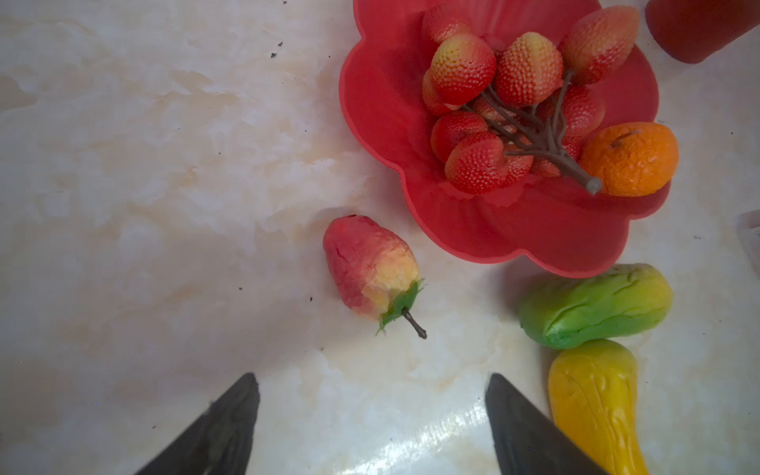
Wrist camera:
If the strawberry seen at (597,43) were pushed directly toward the centre of the photo, which way would it move in the image, right or left?

left

Splitting the photo into two halves along a vertical line through the gripper, is the strawberry seen at (597,43) found in the left or right part?

right

